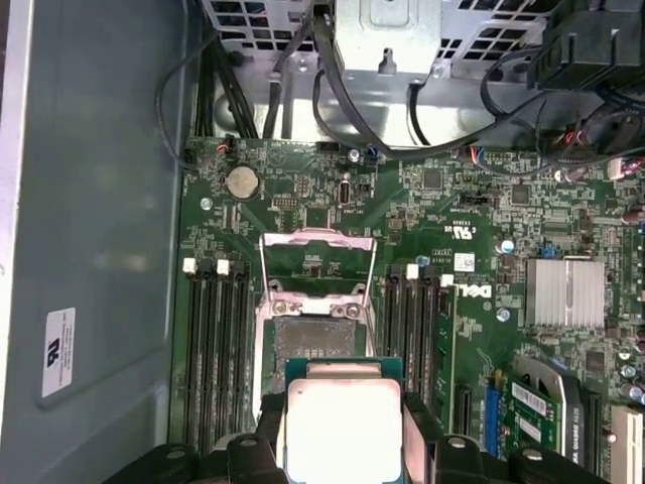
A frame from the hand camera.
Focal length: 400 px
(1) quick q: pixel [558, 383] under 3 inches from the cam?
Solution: No
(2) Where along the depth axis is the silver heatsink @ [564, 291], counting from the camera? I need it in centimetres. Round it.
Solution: 24 centimetres
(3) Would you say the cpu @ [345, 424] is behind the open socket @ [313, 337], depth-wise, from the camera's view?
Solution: No
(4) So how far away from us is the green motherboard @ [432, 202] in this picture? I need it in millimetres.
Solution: 260 millimetres
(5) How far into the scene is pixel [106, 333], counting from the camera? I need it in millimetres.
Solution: 178 millimetres
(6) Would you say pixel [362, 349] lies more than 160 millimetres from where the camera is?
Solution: Yes
